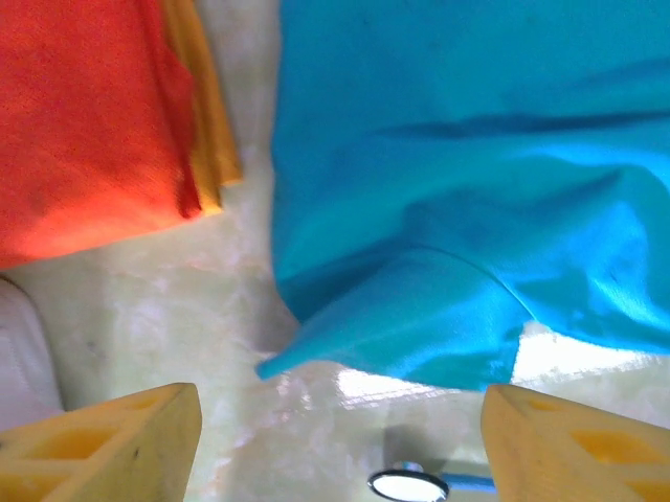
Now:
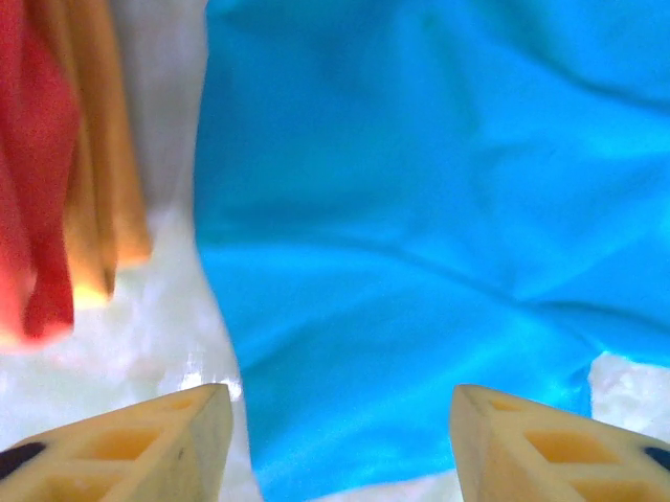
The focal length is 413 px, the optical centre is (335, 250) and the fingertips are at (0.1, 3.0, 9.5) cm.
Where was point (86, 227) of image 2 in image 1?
[202, 160]
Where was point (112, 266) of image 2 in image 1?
[219, 186]
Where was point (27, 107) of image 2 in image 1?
[169, 79]
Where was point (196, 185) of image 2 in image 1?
[276, 125]
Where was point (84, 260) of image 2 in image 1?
[203, 181]
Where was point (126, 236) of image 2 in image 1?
[225, 166]
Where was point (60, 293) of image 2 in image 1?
[194, 196]
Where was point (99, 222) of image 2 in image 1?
[209, 156]
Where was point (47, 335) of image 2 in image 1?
[190, 216]
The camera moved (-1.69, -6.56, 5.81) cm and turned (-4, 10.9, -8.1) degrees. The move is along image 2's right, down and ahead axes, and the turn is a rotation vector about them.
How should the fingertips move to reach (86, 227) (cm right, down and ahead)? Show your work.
Match in image 1: (202, 160)
Lens distortion: small
With the camera's turn undone = (202, 160) rotated by (4, -10.9, 8.1) degrees = (123, 95)
Disparity in y = 95 - 227 = -132 px
Pixels from centre = 95 - 250 = -155 px
Depth = (focal length * move down - pixels from centre * move ahead) / disparity = (413 * (-6.56) - (-155) * 5.81) / (-132) = (-2709.28 - (-900.55)) / (-132) = -1808.73 / (-132) = 13.7 cm
Right of the camera = (x - centre x) * depth / focal length = (86 - 335) * 13.7 / 413 = -8.3 cm
Down from the camera = (y - centre y) * depth / focal length = (227 - 250) * 13.7 / 413 = -0.8 cm
Offset = (right, down, depth) - fingertips = (-8.3, -0.8, 13.7) - (0.1, 3.0, 9.5) = (-8.4, -3.8, 4.2) cm
Between the fingers? no
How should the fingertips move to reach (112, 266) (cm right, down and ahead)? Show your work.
Match in image 1: (219, 186)
Lens distortion: small
With the camera's turn undone = (219, 186) rotated by (4, -10.9, 8.1) degrees = (140, 127)
Disparity in y = 127 - 266 = -139 px
Pixels from centre = 127 - 250 = -123 px
Depth = (focal length * move down - pixels from centre * move ahead) / disparity = (413 * (-6.56) - (-123) * 5.81) / (-139) = (-2709.28 - (-714.63)) / (-139) = -1994.65 / (-139) = 14.4 cm
Right of the camera = (x - centre x) * depth / focal length = (112 - 335) * 14.4 / 413 = -7.8 cm
Down from the camera = (y - centre y) * depth / focal length = (266 - 250) * 14.4 / 413 = 0.6 cm
Offset = (right, down, depth) - fingertips = (-7.8, 0.6, 14.4) - (0.1, 3.0, 9.5) = (-7.9, -2.4, 4.9) cm
Between the fingers? no
